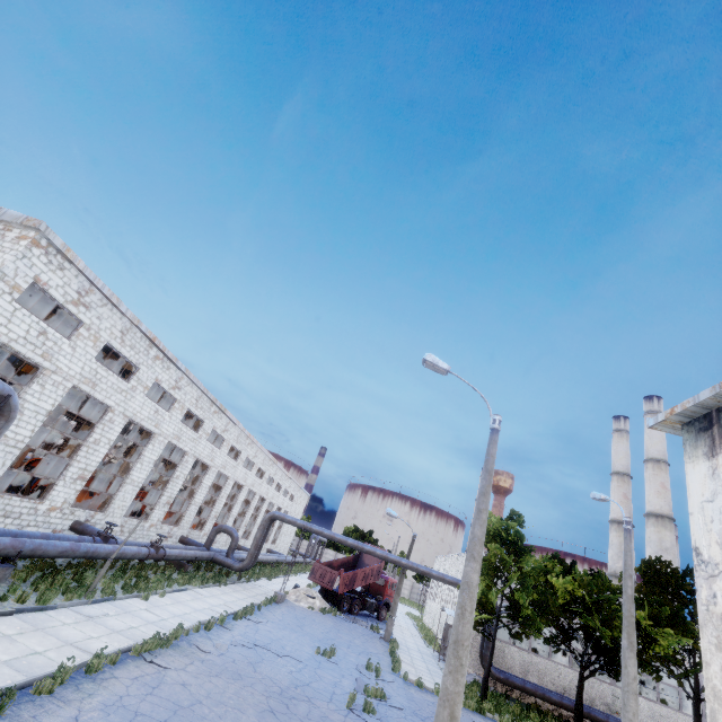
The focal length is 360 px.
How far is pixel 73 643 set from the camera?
9.82 meters

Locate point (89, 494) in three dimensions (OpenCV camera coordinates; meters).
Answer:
(-17.73, 8.74, 23.59)

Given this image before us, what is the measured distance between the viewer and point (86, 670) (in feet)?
28.6

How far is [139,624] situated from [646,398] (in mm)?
55091

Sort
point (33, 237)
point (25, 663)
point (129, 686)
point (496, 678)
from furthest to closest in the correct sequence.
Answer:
1. point (496, 678)
2. point (33, 237)
3. point (129, 686)
4. point (25, 663)

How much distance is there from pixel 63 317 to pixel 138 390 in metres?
8.25

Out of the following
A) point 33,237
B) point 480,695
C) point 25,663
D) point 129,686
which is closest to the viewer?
point 25,663

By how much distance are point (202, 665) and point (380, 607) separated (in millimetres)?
27019

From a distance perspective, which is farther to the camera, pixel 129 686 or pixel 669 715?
pixel 669 715

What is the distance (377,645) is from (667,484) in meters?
37.0

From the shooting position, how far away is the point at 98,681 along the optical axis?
338 inches

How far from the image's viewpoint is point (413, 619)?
45781mm

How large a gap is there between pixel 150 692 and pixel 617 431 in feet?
192

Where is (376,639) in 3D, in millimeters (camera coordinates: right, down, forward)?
(1077, 19667, 25531)

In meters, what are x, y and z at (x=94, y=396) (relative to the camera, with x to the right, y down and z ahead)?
(-13.60, 1.81, 18.41)

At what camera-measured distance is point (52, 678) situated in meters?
7.89

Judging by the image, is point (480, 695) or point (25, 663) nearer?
point (25, 663)

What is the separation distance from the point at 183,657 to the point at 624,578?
599 inches

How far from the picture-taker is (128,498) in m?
22.7

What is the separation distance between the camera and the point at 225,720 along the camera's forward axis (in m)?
8.99

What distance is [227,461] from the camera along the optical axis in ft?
112

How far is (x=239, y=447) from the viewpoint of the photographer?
3575cm

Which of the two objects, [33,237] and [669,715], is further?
[669,715]
